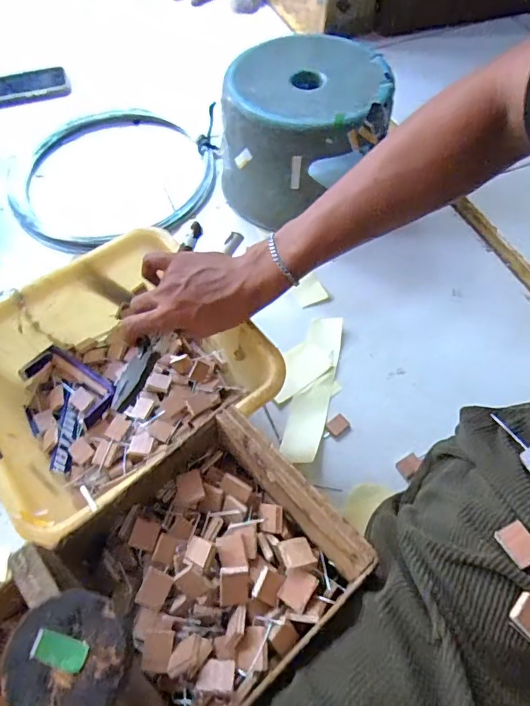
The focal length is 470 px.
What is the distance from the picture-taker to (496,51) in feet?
3.016

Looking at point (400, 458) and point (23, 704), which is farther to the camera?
point (400, 458)

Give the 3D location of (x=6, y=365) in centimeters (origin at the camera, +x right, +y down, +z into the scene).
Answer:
(-29.3, 1.4, 52.2)

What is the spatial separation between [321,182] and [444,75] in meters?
0.457

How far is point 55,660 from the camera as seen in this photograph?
236 mm

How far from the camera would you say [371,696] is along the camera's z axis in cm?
26.0

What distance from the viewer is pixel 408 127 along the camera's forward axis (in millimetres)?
363

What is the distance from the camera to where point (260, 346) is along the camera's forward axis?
460mm

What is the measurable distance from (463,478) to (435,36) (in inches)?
34.49

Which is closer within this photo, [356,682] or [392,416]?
[356,682]

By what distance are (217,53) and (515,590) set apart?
1.186 m

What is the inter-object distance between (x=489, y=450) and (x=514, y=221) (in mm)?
383

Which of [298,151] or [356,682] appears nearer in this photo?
[356,682]

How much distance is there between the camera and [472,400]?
1.826ft

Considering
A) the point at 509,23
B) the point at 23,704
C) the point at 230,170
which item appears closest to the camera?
the point at 23,704

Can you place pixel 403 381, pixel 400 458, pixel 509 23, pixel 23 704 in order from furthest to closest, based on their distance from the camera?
pixel 509 23 > pixel 403 381 > pixel 400 458 > pixel 23 704

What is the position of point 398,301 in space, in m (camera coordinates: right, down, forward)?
(0.177, -0.068, 0.634)

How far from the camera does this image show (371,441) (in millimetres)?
531

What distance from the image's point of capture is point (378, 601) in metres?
0.296

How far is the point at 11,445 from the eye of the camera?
443 mm

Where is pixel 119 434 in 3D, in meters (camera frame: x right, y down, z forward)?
(-0.152, 0.086, 0.488)

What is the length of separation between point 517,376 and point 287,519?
0.370 metres

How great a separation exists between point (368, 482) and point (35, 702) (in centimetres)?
35.9
